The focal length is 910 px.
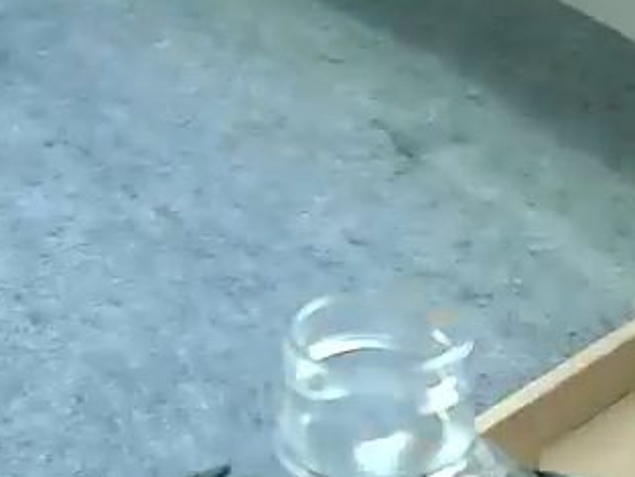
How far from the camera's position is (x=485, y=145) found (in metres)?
0.429

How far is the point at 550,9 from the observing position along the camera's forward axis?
0.524 meters

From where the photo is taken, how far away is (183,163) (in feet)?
1.333

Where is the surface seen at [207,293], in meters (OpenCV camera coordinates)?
(-0.041, 0.021, 0.352)

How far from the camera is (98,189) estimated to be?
0.391 m

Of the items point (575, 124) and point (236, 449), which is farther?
point (575, 124)

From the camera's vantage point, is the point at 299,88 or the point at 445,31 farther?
the point at 445,31

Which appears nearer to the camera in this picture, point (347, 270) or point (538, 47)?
point (347, 270)

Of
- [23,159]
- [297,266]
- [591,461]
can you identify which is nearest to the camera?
[591,461]

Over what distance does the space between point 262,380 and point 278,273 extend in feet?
0.174

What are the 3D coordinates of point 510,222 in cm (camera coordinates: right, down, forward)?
(8.3, -0.7, 39.1)

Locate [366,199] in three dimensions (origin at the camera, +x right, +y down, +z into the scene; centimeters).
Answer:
(2.1, -1.7, 39.5)

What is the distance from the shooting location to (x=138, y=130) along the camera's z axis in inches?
16.53

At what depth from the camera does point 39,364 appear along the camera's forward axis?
324 millimetres

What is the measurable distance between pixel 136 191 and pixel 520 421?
0.194m

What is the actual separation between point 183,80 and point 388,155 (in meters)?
0.106

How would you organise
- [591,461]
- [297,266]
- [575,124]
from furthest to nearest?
[575,124]
[297,266]
[591,461]

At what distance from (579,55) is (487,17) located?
0.057 m

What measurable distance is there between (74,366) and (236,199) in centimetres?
10.3

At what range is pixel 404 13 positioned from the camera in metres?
0.508

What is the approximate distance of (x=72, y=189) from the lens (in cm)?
38.9

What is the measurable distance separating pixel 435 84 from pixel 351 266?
0.139 meters

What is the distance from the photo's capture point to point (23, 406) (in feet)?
1.020
